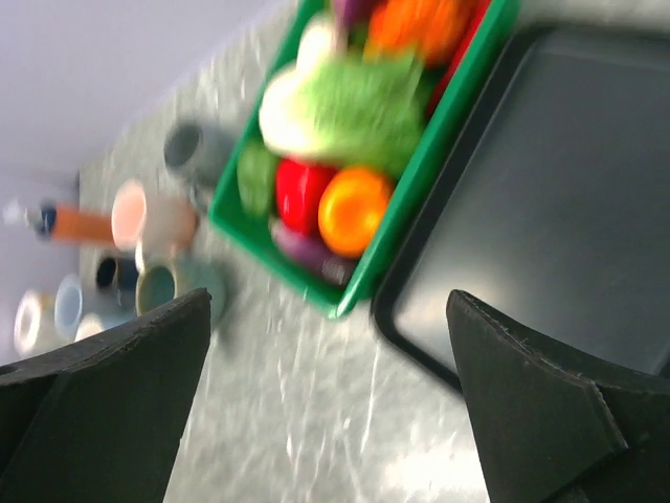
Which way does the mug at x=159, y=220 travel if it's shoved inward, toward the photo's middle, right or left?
Right.
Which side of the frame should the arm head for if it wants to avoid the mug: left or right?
Right.
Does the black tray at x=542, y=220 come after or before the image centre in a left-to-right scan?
After.
